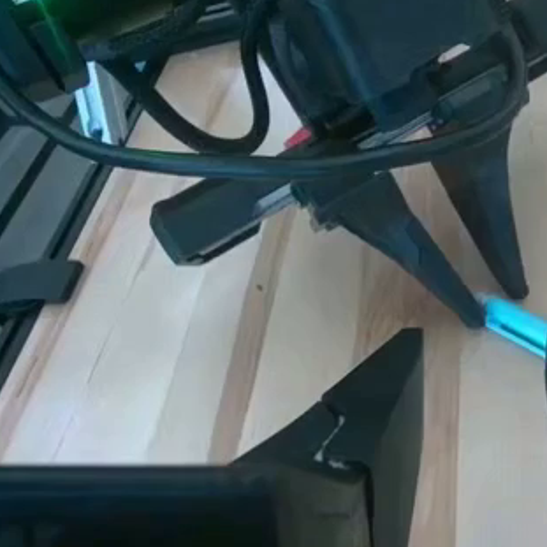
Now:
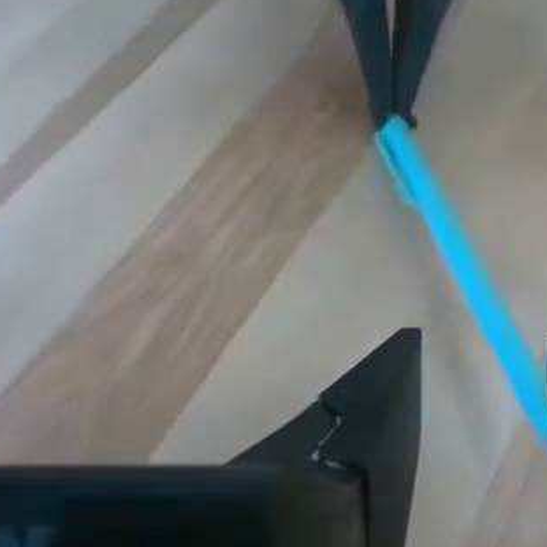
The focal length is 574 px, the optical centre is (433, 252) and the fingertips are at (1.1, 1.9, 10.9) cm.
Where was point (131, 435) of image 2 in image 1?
out of view
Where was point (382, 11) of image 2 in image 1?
[431, 245]
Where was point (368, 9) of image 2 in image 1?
[421, 252]
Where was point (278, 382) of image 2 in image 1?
out of view
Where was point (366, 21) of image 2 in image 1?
[425, 261]
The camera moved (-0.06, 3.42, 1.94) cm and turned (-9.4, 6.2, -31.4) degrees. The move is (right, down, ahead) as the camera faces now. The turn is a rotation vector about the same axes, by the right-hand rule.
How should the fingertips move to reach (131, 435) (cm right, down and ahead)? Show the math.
Same point in image 1: out of view, so can't triangulate
Depth ≈ 15.7 cm
Right of the camera = (x - centre x) × depth / focal length = (131 - 433) × 15.7 / 574 = -8.3 cm
Down from the camera = (y - centre y) × depth / focal length = (435 - 252) × 15.7 / 574 = 5.0 cm
Offset = (right, down, depth) - fingertips = (-8.3, 5.0, 15.7) - (1.1, 1.9, 10.9) = (-9.4, 3.1, 4.8) cm
Is that point where the fingertips would close? no
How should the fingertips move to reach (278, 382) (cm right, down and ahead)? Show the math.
Same point in image 1: out of view, so can't triangulate
Depth ≈ 16.9 cm
Right of the camera = (x - centre x) × depth / focal length = (278 - 433) × 16.9 / 574 = -4.6 cm
Down from the camera = (y - centre y) × depth / focal length = (382 - 252) × 16.9 / 574 = 3.8 cm
Offset = (right, down, depth) - fingertips = (-4.6, 3.8, 16.9) - (1.1, 1.9, 10.9) = (-5.7, 1.9, 6.0) cm
Is that point where the fingertips would close? no
